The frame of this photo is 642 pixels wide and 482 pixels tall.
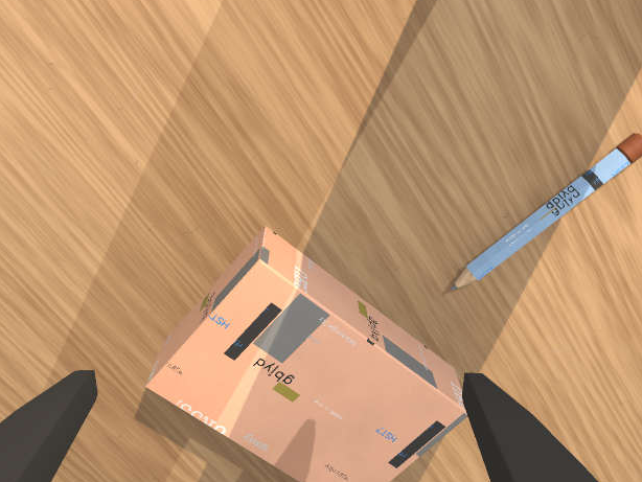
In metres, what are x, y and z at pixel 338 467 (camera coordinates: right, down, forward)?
(0.008, 0.103, 0.268)

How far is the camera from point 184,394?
250 mm

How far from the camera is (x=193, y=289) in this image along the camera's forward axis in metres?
0.269

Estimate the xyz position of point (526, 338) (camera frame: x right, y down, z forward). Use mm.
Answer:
(98, 46, 284)

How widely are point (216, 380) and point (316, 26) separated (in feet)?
0.481

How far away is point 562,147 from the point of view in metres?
0.246

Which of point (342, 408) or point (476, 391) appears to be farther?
point (342, 408)

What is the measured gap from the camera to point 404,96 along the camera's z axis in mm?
236

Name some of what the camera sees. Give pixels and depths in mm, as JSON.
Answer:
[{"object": "pencil", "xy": [555, 208], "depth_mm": 247}, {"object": "box", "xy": [306, 373], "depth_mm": 247}]

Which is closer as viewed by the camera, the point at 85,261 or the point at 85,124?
the point at 85,124

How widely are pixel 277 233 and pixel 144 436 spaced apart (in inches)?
5.24

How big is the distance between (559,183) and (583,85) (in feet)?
0.134

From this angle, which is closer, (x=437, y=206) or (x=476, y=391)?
(x=476, y=391)

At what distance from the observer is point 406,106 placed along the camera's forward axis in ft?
0.780

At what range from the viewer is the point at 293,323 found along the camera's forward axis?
9.33 inches

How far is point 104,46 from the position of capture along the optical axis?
226 millimetres

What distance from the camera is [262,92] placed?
23.4 cm

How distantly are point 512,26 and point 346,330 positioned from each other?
0.438ft
